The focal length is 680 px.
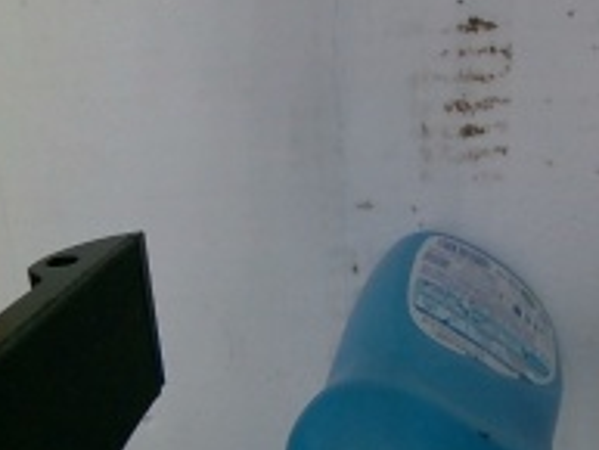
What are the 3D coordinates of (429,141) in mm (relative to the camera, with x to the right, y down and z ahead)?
(60, -38, 303)

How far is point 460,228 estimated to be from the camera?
30.7cm

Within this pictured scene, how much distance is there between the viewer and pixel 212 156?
33.6 cm

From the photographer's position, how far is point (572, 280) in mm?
297

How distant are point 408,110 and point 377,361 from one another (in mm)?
153

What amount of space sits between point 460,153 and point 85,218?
193 mm

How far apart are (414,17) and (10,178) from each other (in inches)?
8.70

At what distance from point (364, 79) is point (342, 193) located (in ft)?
0.178

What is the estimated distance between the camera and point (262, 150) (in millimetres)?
328

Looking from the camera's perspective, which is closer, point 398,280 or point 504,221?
point 398,280

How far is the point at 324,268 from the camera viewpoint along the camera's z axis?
33.2 cm

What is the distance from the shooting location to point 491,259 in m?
0.297

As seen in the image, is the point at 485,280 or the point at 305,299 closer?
the point at 485,280

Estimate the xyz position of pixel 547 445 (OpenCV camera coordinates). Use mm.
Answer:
(73, 65, 188)

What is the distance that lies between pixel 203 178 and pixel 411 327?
0.550 feet

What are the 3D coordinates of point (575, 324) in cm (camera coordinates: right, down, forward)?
(13.0, 4.7, 30.1)

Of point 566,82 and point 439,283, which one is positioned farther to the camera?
point 566,82

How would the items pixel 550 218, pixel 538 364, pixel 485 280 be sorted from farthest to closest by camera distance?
pixel 550 218
pixel 485 280
pixel 538 364

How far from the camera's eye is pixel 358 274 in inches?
12.92

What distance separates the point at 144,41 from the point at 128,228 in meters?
0.092

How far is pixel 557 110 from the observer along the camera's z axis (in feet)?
0.926

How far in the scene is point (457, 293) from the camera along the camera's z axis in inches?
9.42

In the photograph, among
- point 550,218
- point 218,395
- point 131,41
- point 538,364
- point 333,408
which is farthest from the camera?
point 218,395
